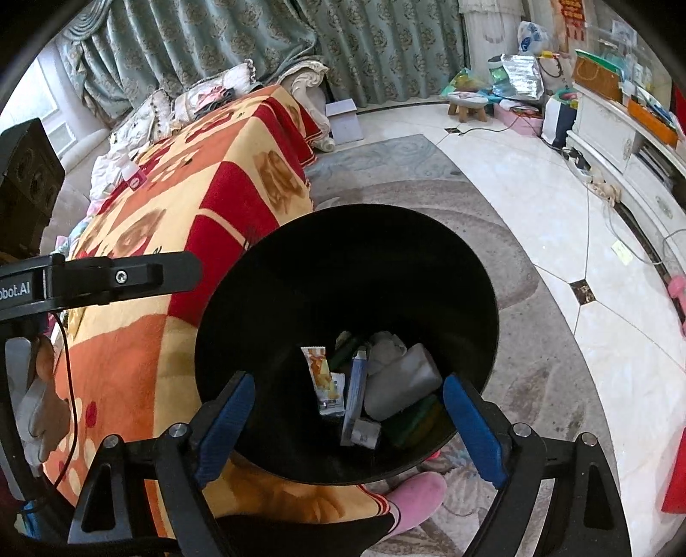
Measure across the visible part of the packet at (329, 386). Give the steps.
Real size ≈ 8.0 cm
Opposite edges: (318, 346), (338, 416)
Size in the image = √((338 - 318)² + (416 - 346)²) = 73 px
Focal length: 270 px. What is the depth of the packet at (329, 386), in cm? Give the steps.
Distance from the camera = focal length × real size / size in the image = 270 × 8.0 / 73 = 29.6 cm
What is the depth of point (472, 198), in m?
0.838
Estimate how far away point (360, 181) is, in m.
1.020
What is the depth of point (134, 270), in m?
0.083
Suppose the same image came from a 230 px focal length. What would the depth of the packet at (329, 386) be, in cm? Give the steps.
Distance from the camera = focal length × real size / size in the image = 230 × 8.0 / 73 = 25.2 cm
